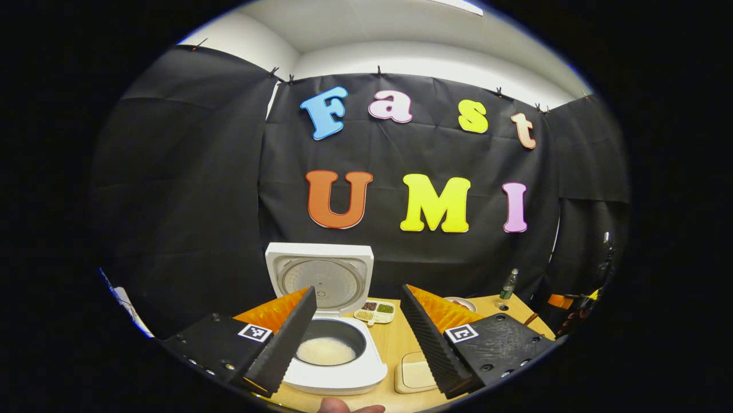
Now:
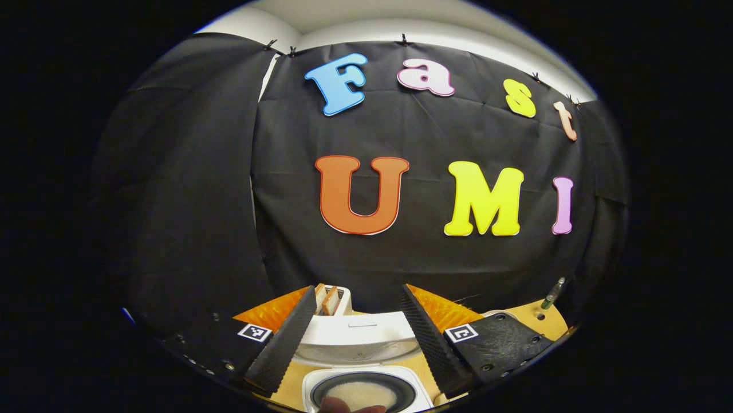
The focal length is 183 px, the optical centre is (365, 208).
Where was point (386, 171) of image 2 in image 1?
[356, 182]
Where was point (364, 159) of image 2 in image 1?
[340, 173]
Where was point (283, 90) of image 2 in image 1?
[283, 116]
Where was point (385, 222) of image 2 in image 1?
[354, 219]
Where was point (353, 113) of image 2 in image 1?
[334, 138]
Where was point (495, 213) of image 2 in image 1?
[443, 213]
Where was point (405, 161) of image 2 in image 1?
[369, 174]
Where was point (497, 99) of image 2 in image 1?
[449, 120]
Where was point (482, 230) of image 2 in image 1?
[432, 227]
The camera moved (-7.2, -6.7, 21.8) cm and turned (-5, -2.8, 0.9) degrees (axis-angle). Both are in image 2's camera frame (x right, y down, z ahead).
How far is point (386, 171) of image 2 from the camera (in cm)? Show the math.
Match in image 1: (356, 182)
Lens distortion: small
With the camera's turn undone = (356, 182) rotated by (5, 2.8, -0.9) degrees = (364, 166)
Shift in x = 364 - 386 = -22 px
Pixels from centre = 364 - 365 = -1 px
Depth = (focal length * move right - pixels from centre * move ahead) / shift = (183 * (-7.2) - (-1) * 21.8) / (-22) = (-1317.6 - (-21.8)) / (-22) = -1295.8 / (-22) = 58.9 cm
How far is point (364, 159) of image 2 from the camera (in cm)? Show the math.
Match in image 1: (340, 173)
Lens distortion: too large to triangulate
Estimated depth: about 58.9 cm
